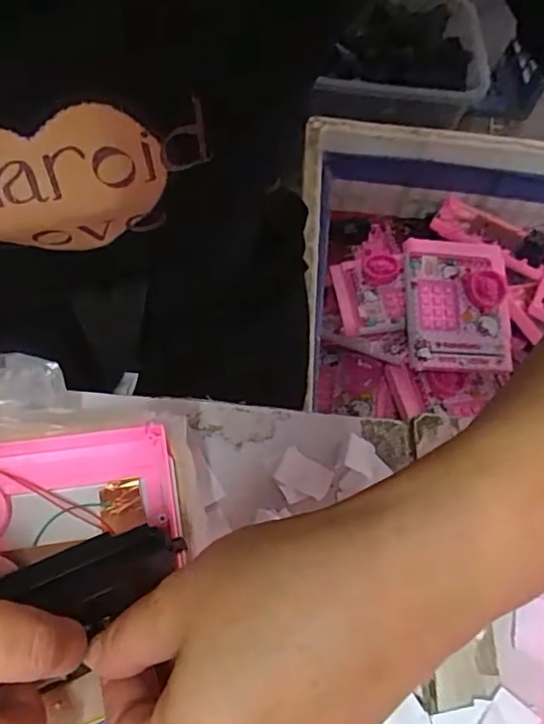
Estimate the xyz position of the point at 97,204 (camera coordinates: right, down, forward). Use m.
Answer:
(-0.076, -0.068, 0.248)

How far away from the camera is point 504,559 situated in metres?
0.147

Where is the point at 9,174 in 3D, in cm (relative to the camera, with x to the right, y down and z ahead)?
(-10.6, -7.5, 22.7)

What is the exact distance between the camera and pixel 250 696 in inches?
5.29

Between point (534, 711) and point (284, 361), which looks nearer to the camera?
point (534, 711)

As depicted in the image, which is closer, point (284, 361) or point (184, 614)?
point (184, 614)

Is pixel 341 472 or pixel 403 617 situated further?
pixel 341 472

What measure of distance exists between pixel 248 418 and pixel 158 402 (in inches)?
2.04

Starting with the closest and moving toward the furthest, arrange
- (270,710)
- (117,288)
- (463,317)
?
(270,710) < (117,288) < (463,317)

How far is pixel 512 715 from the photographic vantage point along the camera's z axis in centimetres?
26.3

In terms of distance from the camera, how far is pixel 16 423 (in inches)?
10.34

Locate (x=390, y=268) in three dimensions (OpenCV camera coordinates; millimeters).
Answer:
(152, -121, 798)

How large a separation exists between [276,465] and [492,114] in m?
1.565

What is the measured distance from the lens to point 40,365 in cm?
28.7

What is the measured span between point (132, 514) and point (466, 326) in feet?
1.853

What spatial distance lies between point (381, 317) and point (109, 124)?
56.6 centimetres

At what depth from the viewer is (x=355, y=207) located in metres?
0.978

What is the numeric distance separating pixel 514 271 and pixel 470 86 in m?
0.605

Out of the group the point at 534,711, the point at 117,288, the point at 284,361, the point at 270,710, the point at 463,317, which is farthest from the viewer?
the point at 463,317

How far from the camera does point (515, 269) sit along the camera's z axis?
0.826 m

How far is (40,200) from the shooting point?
239 millimetres

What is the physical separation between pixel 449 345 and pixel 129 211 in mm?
539

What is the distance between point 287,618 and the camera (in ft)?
0.458
